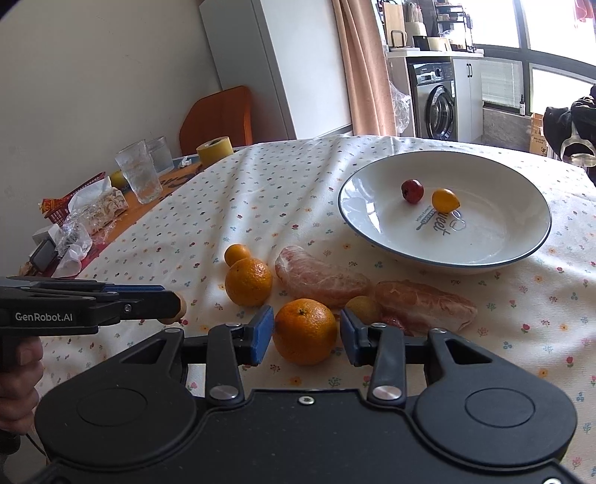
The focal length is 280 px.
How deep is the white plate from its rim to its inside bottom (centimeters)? about 3.5 cm
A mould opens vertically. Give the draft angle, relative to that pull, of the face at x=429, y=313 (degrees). about 53 deg
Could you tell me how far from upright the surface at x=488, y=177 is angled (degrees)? about 51 deg
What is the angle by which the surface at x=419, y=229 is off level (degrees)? about 1 deg
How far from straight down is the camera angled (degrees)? about 55 deg
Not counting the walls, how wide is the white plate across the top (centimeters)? about 19.8 cm
